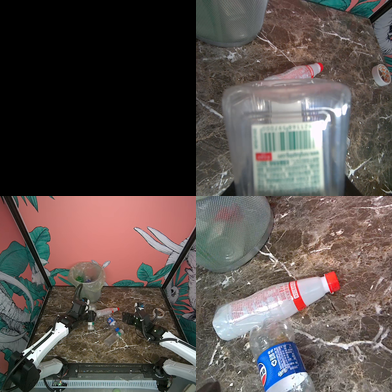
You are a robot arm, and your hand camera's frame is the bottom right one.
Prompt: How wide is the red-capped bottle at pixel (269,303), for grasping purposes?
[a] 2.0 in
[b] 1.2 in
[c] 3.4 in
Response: a

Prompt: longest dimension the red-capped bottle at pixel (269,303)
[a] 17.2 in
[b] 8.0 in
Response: b

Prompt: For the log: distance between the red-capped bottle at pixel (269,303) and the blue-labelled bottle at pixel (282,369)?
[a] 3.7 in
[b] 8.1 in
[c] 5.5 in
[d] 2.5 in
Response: a

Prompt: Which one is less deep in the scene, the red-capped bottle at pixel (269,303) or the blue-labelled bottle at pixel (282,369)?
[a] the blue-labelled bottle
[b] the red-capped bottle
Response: a

